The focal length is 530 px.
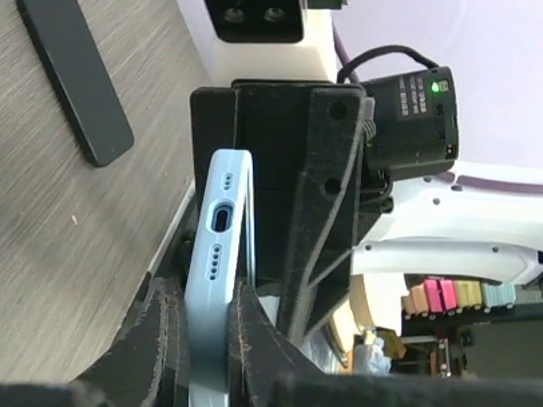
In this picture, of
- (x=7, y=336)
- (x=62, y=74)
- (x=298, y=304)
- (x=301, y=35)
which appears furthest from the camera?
(x=62, y=74)

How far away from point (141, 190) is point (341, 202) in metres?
0.29

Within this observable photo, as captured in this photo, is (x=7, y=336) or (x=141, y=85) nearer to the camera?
(x=7, y=336)

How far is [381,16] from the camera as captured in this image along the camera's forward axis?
2.206ft

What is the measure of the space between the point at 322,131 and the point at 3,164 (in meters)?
0.23

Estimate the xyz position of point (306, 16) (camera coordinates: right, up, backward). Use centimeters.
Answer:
(1.5, 8.2, -23.6)

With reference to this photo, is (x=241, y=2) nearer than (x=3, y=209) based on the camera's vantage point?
Yes

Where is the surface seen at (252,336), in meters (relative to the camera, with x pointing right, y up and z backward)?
(-0.004, -0.025, -0.097)

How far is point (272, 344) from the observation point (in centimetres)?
9.3

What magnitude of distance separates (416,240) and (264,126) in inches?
10.19

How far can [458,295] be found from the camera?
14.554 ft

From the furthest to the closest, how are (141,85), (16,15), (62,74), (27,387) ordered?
(141,85) > (62,74) > (16,15) > (27,387)

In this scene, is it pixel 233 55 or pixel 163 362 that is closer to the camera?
pixel 163 362

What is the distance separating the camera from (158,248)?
1.663ft

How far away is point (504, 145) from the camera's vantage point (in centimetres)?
76.5

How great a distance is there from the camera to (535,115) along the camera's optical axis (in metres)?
0.73

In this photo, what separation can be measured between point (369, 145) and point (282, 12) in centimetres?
11.2

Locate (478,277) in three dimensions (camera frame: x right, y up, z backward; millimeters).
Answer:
(186, -68, -494)

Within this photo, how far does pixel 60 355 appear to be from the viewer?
1.177 ft

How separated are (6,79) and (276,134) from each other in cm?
22.6

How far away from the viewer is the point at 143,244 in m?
0.48

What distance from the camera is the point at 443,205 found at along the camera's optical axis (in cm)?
39.8

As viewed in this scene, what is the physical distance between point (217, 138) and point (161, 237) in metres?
0.30
